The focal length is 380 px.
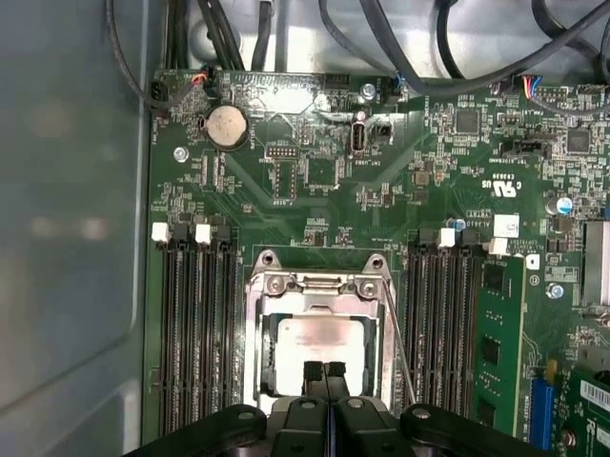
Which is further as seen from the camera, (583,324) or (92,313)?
(583,324)

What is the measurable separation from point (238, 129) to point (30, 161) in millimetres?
94

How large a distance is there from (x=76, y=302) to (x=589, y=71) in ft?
0.899

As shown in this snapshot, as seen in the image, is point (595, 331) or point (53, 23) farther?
point (595, 331)

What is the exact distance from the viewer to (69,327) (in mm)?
136

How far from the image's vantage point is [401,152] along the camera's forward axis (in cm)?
19.4

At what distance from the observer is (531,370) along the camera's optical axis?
19.4 cm

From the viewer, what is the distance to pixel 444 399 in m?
0.192

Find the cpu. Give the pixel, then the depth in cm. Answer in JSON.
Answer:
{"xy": [319, 338], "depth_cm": 18.6}

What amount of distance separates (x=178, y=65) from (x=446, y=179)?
156 millimetres

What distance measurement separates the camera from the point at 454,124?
194mm

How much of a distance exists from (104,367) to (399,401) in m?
0.142

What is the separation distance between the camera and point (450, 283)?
0.191 m

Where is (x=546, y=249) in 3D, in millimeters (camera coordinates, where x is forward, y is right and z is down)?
(194, 126, 9)

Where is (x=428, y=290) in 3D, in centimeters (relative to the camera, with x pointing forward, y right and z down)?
(19.1, 6.4, 2.9)

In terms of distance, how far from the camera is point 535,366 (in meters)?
0.194

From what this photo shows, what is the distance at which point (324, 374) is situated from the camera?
0.148 m

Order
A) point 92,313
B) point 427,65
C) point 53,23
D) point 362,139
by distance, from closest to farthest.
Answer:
point 53,23, point 92,313, point 362,139, point 427,65

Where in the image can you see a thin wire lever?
[400, 343]

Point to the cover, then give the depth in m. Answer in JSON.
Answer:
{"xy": [315, 284], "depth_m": 0.188}
